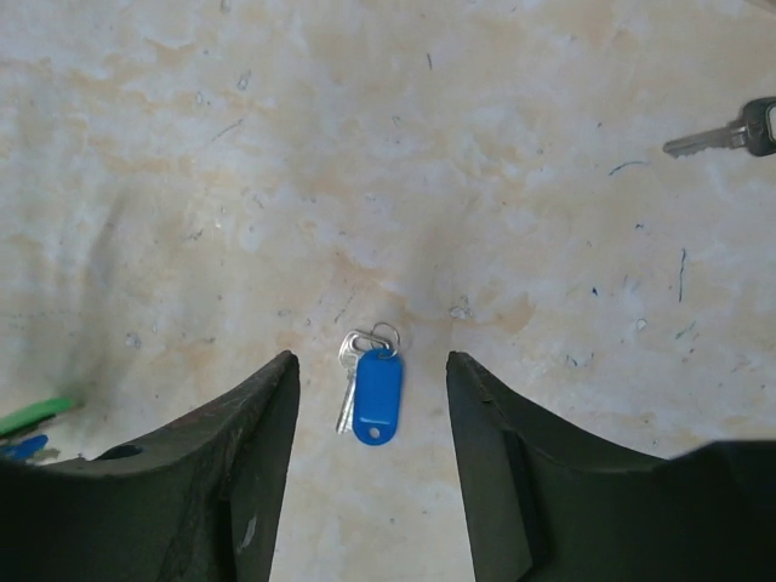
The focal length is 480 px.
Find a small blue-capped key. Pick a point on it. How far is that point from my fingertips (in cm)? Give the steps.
Where the fingertips would meet: pixel (376, 359), depth ≈ 14.9 cm
Small blue-capped key: pixel (381, 369), depth ≈ 23.0 cm
Forward = object depth − fingertip depth = 23.0 − 14.9 = 8.1 cm
Right of the fingertips ≈ 0.1 cm
Down from the fingertips ≈ 1.6 cm
Total distance = √(forward² + right² + down²) = √(8.1² + 0.1² + 1.6²) = 8.3 cm
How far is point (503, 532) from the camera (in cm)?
8.1
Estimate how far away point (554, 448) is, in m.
0.073
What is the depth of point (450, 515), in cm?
23.5
